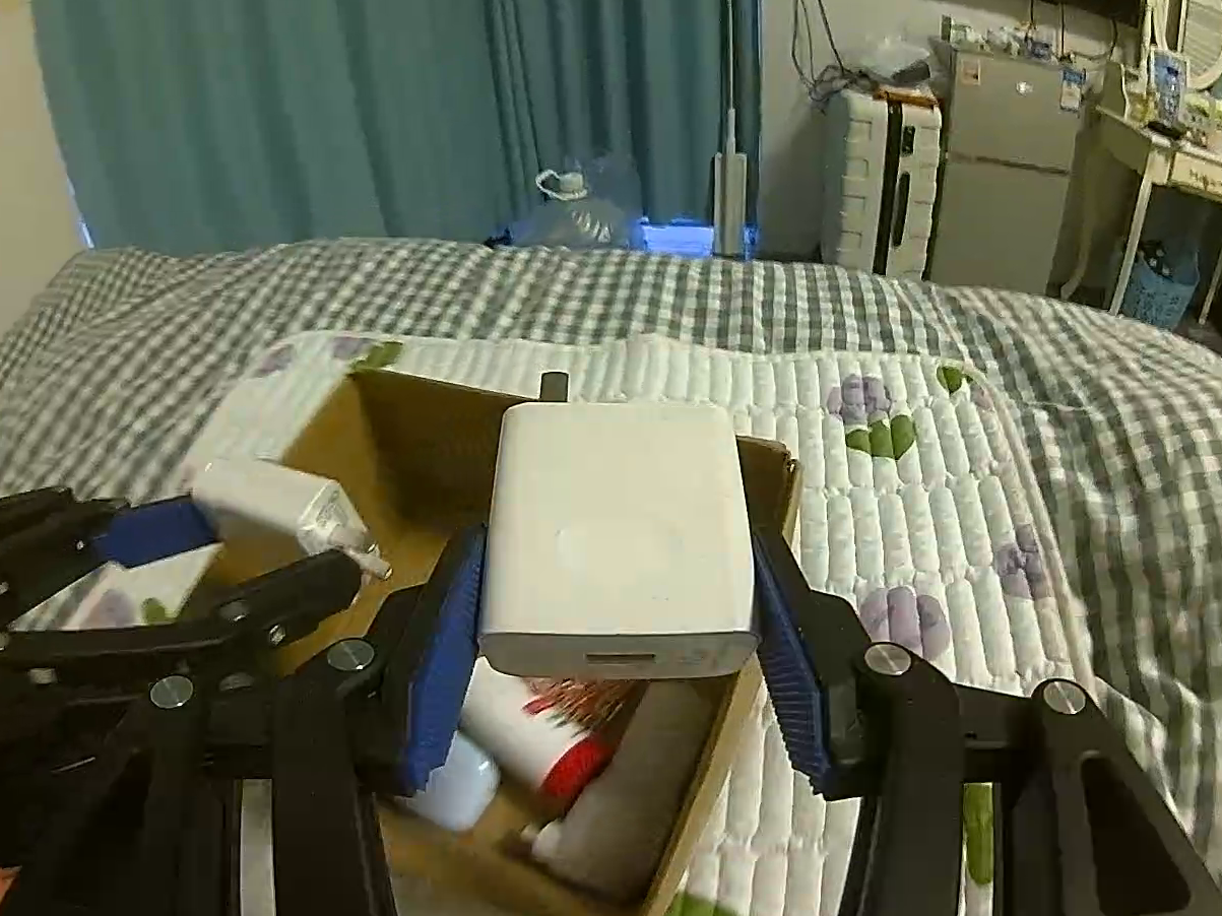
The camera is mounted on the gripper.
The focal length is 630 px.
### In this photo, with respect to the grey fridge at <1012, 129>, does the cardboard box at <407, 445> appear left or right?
left

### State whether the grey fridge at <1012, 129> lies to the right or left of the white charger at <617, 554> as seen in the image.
right

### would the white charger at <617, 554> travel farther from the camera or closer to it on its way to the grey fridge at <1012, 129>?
farther

